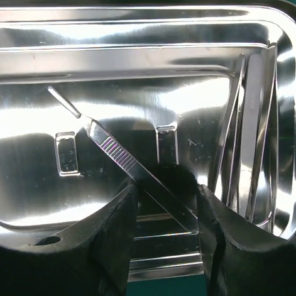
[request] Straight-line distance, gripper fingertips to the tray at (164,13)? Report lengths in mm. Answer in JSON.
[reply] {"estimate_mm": 100}
